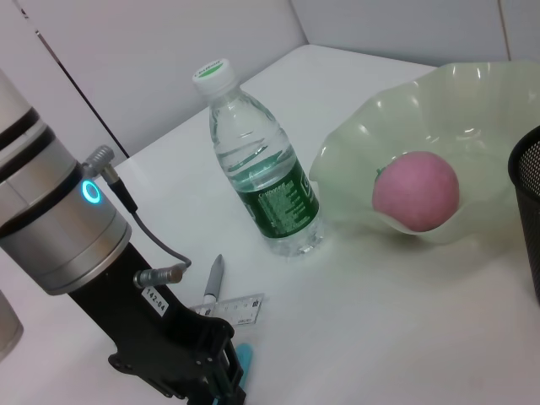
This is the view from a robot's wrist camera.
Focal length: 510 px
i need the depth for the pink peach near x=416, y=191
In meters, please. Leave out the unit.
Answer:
0.377
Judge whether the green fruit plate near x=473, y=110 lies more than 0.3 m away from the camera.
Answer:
yes
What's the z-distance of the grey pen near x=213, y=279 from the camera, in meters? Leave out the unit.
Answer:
0.464
